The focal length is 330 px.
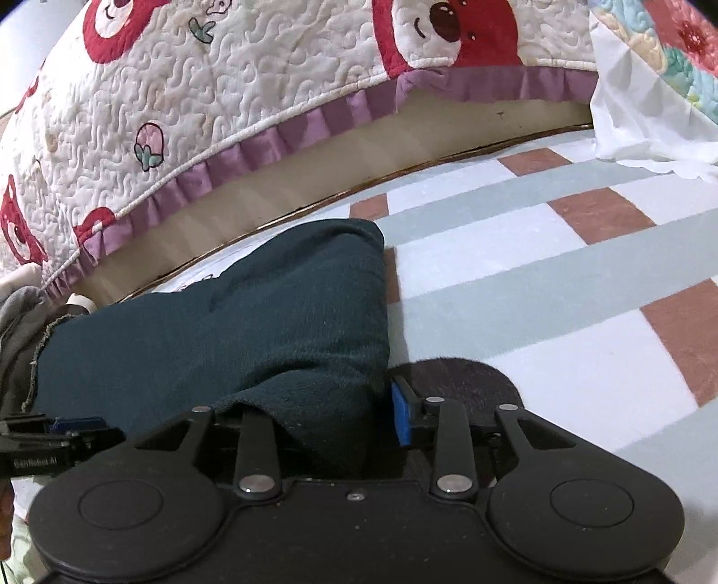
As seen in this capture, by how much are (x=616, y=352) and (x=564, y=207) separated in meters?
0.146

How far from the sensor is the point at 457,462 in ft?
0.208

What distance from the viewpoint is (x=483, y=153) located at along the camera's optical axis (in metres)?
0.359

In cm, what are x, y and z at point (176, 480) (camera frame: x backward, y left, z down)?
(-5.2, 3.5, 3.3)

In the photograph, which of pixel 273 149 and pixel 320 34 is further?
pixel 273 149

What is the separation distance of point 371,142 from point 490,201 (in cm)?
18.9

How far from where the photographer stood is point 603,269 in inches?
6.43

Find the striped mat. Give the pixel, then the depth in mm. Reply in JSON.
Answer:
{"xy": [560, 287], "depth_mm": 170}

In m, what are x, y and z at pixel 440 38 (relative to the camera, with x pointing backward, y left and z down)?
(-0.261, -0.088, -0.290)

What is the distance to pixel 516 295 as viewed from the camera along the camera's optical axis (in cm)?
18.1

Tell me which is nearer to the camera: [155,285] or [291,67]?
[291,67]

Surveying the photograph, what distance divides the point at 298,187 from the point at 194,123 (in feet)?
0.569

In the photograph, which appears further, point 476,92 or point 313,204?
point 313,204

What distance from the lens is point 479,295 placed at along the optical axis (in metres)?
0.194

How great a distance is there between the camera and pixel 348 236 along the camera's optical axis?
0.222 metres

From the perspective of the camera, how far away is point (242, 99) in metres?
0.337

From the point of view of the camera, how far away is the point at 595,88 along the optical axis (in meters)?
0.275

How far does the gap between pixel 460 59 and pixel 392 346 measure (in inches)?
12.55
